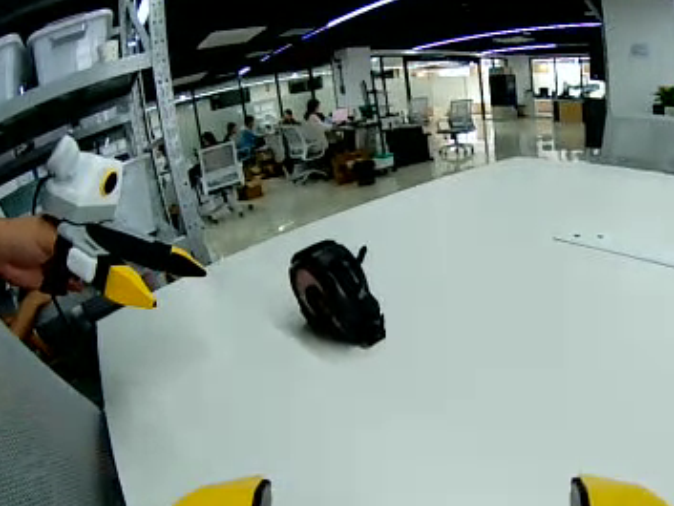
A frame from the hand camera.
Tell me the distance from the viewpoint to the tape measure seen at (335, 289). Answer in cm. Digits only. 35.6
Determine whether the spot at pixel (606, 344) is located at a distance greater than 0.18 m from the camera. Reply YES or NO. YES
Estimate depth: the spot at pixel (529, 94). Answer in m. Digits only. 4.930
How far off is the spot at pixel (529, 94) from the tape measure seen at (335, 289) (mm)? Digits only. 5759
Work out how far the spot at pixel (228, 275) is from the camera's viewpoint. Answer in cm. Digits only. 62.4
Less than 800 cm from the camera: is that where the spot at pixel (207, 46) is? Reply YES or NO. YES
